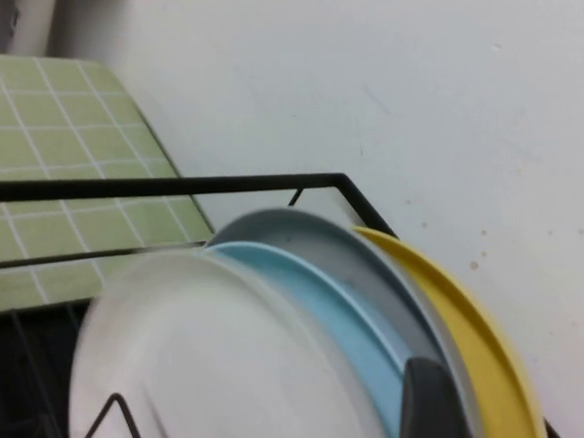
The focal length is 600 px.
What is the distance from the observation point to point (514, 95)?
0.33 meters

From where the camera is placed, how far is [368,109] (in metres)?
0.40

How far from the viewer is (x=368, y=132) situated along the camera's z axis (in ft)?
1.32

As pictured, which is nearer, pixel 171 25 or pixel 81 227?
pixel 81 227

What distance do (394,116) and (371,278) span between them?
7.28 inches

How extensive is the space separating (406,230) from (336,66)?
0.12 m

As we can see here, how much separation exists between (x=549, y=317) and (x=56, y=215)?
1.042 ft

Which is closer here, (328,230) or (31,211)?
(328,230)

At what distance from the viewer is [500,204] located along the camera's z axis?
0.33 meters

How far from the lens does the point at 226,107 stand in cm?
52.2

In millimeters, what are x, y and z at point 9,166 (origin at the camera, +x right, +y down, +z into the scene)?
(-198, -36, 428)

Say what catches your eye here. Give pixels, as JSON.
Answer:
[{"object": "white plate", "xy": [207, 364]}]

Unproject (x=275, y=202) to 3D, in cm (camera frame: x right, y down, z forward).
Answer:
(-1.3, -1.3, 47.5)

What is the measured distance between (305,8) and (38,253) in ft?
0.82

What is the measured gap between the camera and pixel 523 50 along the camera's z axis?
32.1cm

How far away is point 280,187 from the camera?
38.5 cm

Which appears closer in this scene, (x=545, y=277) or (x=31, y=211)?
(x=545, y=277)

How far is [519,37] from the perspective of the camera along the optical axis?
0.32 metres
